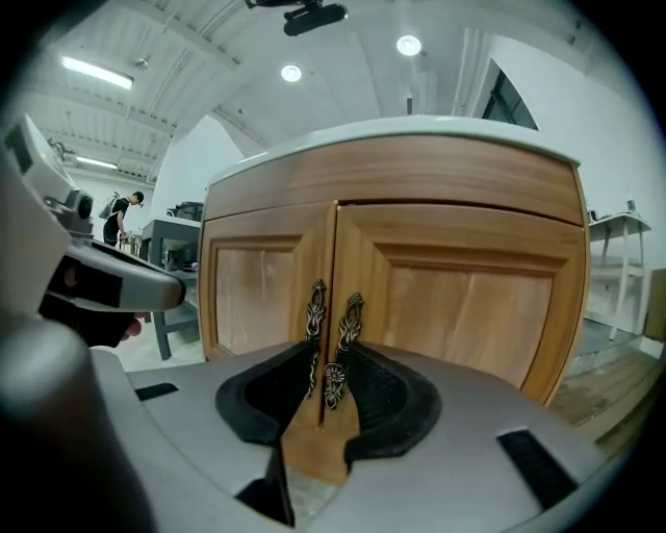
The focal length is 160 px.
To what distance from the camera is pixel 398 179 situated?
12.5cm

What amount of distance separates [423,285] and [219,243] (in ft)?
0.957

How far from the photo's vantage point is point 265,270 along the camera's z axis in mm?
188

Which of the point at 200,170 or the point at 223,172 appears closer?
the point at 223,172

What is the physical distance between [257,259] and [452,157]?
0.240m

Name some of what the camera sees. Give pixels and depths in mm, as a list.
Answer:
- paired ornate handles (351, 312): 137 mm

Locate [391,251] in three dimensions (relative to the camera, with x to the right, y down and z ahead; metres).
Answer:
(0.051, -0.009, 0.128)

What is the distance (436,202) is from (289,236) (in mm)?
146

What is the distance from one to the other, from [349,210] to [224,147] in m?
4.336

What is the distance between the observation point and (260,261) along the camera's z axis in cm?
19.1

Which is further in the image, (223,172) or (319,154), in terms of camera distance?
(223,172)

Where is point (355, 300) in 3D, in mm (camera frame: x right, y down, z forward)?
(21, 34, 135)

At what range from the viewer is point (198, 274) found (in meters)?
0.252

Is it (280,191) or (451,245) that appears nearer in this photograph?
(451,245)

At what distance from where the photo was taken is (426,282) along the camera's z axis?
121 mm

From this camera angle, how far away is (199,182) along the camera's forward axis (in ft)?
7.605

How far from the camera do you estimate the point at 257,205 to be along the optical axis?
0.624 feet

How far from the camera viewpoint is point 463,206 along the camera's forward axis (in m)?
0.104
